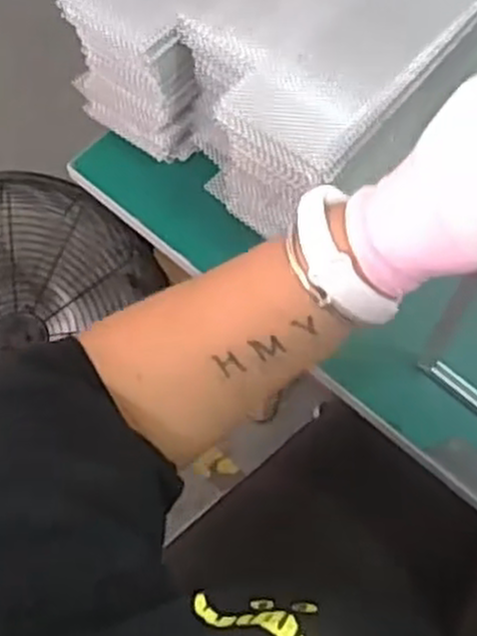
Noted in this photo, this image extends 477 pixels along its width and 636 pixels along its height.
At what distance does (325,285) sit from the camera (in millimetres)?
369

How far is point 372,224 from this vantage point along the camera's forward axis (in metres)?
0.36

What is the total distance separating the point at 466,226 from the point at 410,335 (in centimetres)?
27.0

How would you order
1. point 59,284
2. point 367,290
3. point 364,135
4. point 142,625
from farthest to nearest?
point 59,284 > point 364,135 > point 367,290 > point 142,625

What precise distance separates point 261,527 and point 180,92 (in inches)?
15.15

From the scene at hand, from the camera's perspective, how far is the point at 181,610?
31.0cm

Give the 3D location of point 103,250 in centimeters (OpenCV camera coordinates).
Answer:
(-19.8, -10.2, 113.7)

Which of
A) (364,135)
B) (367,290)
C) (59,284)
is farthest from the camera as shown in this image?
(59,284)

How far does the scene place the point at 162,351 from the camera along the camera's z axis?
397 mm

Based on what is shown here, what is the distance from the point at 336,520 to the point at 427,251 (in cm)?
42.8

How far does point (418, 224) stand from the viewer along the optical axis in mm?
348

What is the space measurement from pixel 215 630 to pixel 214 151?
40.8cm

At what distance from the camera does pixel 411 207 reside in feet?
1.15

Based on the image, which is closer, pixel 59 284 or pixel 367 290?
pixel 367 290

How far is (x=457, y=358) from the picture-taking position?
2.144 ft

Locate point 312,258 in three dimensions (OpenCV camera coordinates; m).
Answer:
(0.034, -0.029, 0.371)

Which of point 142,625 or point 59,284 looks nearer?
point 142,625

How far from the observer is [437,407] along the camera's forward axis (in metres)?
0.59

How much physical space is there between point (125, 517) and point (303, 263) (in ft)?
0.45

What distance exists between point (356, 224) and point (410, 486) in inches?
17.50

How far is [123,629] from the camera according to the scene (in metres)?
0.28

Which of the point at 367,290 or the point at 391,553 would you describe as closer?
the point at 367,290

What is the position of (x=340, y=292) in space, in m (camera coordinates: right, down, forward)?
(0.047, -0.014, 0.371)
